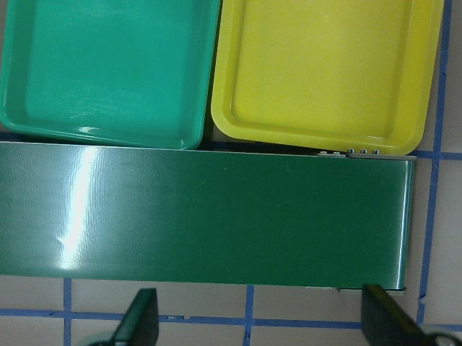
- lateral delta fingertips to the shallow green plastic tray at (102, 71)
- Left by 0.18 meters.
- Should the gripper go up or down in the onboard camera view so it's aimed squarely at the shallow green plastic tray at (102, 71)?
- Up.
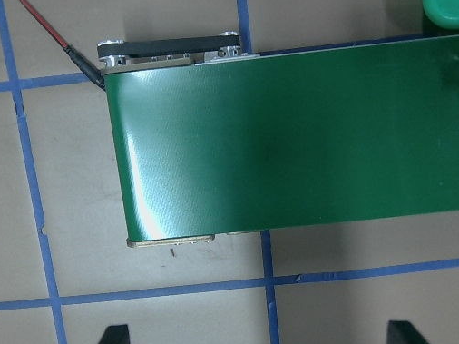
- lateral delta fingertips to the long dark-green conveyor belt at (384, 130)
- Right by 0.13 meters.
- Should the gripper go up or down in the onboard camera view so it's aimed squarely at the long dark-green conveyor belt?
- Up.
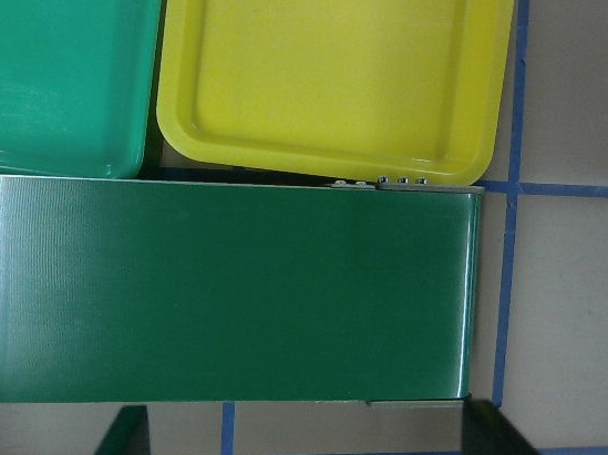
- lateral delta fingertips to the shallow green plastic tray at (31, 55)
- Left by 0.19 meters.
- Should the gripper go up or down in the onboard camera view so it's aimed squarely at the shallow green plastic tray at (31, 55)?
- Up.
